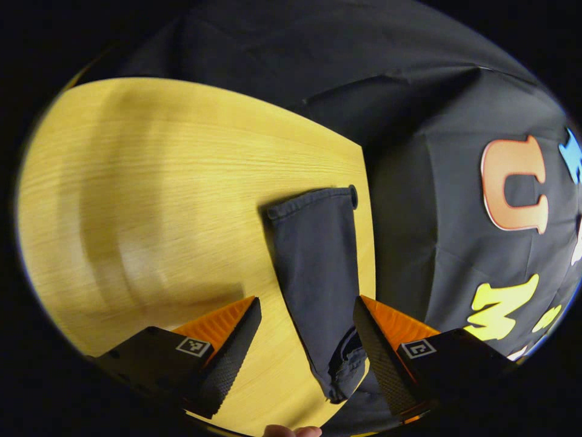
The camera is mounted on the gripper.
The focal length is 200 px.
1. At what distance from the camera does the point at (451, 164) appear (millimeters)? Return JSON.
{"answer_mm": 358}
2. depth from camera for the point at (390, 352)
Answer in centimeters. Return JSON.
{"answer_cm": 6.1}
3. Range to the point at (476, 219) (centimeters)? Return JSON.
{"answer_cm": 33.9}
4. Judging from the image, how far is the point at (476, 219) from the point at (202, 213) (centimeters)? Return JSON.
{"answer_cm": 59.7}
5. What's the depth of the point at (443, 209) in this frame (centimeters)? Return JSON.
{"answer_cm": 39.5}
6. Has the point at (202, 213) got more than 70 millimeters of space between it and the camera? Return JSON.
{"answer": true}
